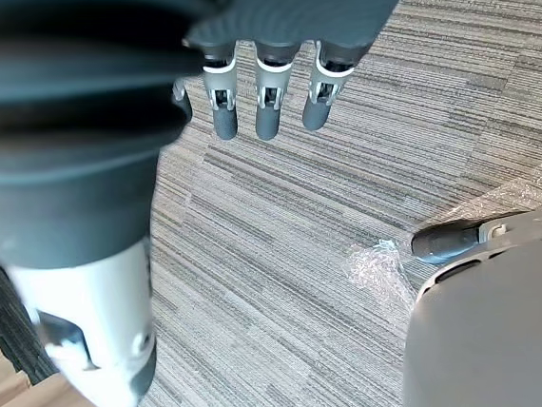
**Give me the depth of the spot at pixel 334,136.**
approximately 0.605 metres

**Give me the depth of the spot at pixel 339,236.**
approximately 0.603 metres

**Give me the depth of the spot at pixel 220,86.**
approximately 0.127 metres

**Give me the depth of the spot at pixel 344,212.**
approximately 0.599 metres

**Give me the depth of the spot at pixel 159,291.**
approximately 0.828 metres

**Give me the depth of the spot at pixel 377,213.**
approximately 0.576 metres

